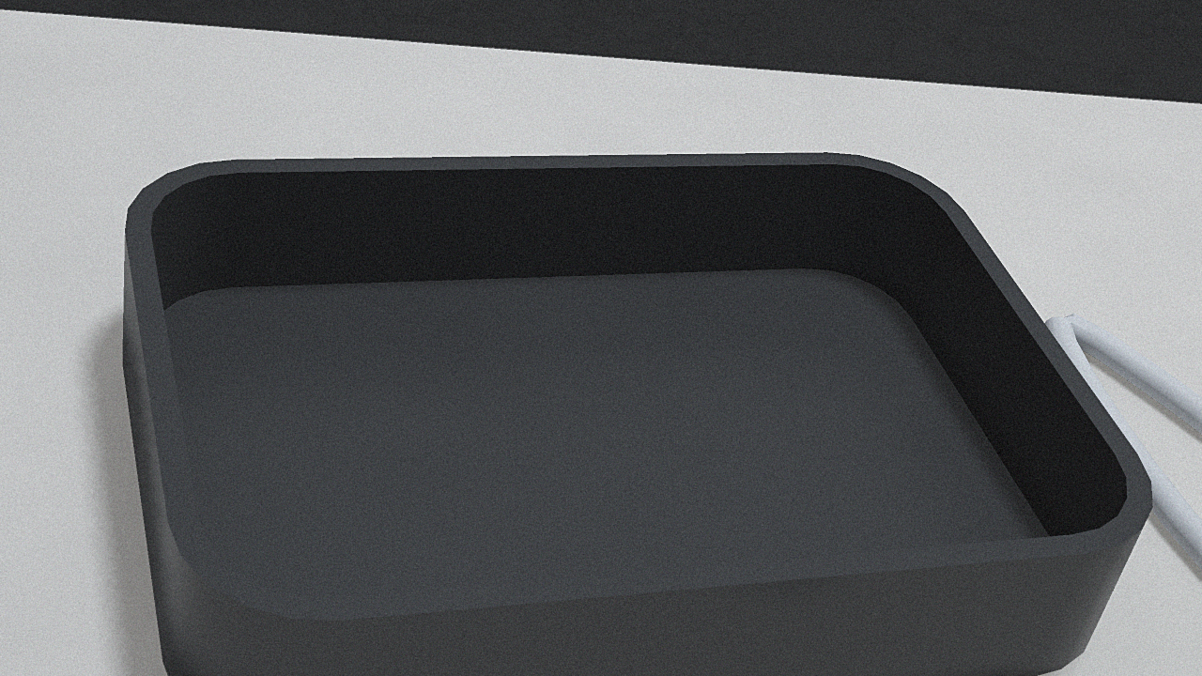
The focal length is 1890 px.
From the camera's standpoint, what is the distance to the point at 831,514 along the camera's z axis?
1.030 ft

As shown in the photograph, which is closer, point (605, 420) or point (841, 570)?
point (841, 570)

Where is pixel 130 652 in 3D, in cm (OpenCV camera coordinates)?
(-6.7, 4.5, 27.0)

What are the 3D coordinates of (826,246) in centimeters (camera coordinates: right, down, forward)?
(4.4, -1.8, 36.7)

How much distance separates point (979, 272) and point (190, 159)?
15.3 centimetres

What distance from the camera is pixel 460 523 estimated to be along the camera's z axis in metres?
0.298

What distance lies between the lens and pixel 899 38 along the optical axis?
224.4cm

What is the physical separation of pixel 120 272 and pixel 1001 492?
160mm

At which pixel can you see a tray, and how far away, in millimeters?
[606, 423], 322 millimeters

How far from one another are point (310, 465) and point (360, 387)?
2.2cm

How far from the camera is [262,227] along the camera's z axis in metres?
0.328

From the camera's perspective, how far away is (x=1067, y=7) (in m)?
2.388

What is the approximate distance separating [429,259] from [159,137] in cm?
6.8

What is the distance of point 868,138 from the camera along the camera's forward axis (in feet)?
1.375

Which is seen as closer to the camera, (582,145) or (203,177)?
(203,177)

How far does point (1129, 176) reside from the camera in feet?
1.395

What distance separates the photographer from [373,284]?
342 mm

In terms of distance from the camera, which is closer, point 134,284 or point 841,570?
point 841,570
